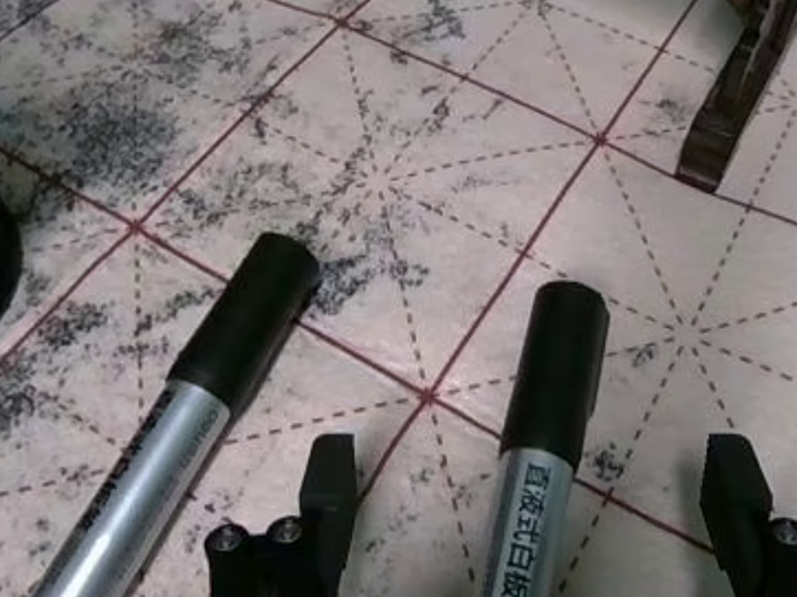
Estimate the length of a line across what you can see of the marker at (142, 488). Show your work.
Physical size ≈ 1.6 cm
Opposite edges: (112, 469), (174, 508)
Size in the image = sqrt((174 - 112)^2 + (508 - 469)^2) = 73 px
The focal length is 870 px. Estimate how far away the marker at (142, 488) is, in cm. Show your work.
Depth = focal length * physical size / size in the image = 870 * 1.6 / 73 = 19.1 cm
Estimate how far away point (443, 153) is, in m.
0.27
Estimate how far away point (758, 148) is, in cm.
27.1
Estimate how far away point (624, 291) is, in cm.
23.7
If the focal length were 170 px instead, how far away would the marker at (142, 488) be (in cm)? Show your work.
Depth = focal length * physical size / size in the image = 170 * 1.6 / 73 = 3.7 cm
